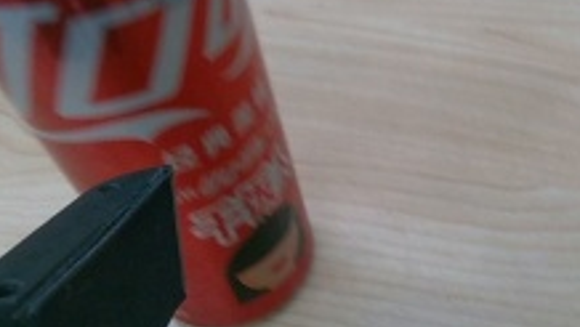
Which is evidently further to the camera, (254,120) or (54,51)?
(254,120)

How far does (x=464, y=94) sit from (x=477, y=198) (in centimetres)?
5.7

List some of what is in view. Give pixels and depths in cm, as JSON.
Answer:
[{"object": "can", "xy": [131, 83], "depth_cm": 12.0}]

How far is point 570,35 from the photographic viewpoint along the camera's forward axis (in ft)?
0.850

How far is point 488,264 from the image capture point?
192 millimetres

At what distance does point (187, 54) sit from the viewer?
0.399ft

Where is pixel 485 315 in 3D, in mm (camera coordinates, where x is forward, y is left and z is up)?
(181, -63, -49)

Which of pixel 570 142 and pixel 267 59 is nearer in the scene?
pixel 570 142

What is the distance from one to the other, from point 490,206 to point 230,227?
10.2 centimetres

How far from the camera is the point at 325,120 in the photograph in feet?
0.829

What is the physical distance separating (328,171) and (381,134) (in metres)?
0.029

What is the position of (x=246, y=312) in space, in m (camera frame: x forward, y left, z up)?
(0.186, 0.013, -0.046)

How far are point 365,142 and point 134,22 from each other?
14.3 cm

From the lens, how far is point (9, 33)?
4.36 inches

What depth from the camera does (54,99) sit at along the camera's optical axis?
0.122 m

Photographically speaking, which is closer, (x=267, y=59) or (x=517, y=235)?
(x=517, y=235)

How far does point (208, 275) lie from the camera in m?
0.169

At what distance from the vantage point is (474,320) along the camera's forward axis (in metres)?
0.181
